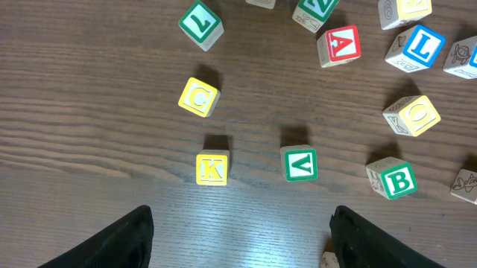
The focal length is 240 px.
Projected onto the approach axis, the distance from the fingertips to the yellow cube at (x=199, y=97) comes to 0.15 meters.
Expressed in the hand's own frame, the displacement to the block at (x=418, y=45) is 0.16 meters to the right, 0.05 meters up and 0.16 meters forward.
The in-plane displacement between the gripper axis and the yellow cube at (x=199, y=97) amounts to 0.04 meters to the left and 0.00 meters up.
